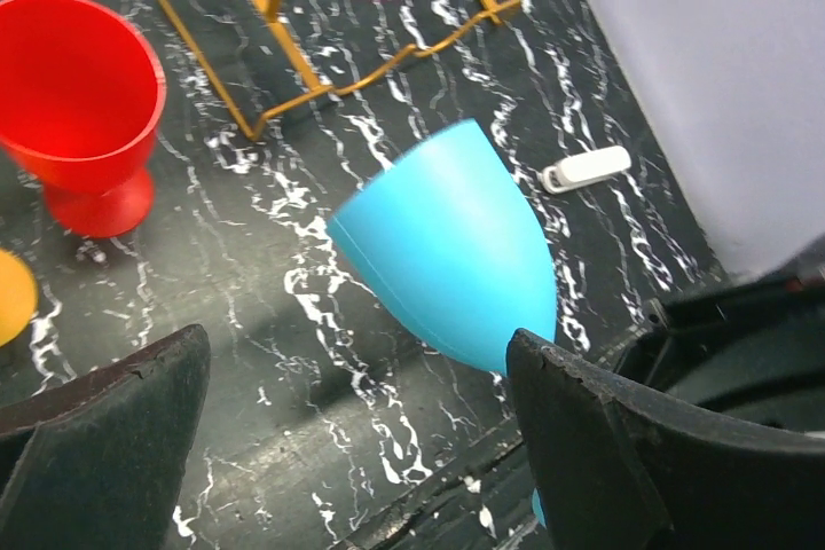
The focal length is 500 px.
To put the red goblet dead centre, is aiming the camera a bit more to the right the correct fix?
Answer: no
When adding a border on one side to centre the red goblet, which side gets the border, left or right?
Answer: left
